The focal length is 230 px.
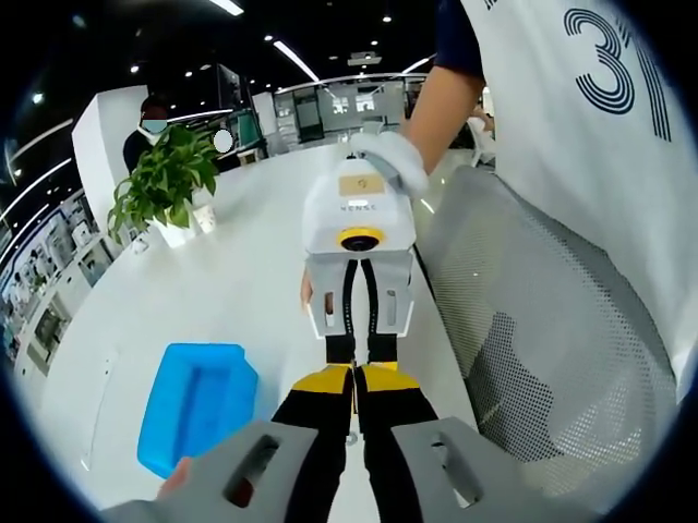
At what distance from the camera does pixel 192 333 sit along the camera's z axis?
28.5 centimetres

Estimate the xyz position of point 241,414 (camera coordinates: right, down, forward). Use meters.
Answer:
(-0.108, 0.148, 0.170)

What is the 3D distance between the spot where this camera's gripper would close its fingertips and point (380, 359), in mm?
57

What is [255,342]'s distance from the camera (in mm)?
269

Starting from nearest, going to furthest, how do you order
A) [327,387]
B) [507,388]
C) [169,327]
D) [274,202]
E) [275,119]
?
[327,387] < [507,388] < [169,327] < [274,202] < [275,119]

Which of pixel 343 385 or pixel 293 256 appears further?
pixel 293 256

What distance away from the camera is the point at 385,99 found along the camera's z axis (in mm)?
4745

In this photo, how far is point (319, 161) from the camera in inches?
42.11

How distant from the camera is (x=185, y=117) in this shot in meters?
3.496

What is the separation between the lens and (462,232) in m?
0.284

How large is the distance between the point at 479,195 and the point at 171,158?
0.651 metres

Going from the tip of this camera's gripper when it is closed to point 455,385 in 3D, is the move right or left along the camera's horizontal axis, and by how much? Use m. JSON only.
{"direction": "right", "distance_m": 0.101}

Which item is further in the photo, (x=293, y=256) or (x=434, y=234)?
(x=293, y=256)

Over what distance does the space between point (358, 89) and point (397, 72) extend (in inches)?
45.36

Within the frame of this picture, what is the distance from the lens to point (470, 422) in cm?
15.6

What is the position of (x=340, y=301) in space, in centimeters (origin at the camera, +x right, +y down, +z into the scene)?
(-0.8, 2.8, 17.0)

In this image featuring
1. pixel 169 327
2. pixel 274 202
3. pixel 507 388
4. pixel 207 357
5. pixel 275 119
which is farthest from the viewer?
pixel 275 119

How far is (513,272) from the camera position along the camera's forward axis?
0.674ft

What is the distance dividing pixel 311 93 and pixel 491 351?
617.0 cm

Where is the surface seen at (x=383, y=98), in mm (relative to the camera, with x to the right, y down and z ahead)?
(796, -4184, 4723)

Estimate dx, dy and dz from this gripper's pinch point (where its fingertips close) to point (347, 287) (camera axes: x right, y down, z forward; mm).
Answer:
(-7, -41, 56)

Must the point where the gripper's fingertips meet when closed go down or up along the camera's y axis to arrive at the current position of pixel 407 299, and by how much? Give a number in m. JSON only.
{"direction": "up", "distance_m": 0.031}

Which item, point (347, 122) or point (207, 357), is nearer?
point (207, 357)

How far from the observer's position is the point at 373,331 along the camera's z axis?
17.1cm

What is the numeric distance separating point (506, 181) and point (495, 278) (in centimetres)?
11.5

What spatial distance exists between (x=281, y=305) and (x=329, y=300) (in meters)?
0.173

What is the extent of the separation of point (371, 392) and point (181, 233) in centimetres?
70.6
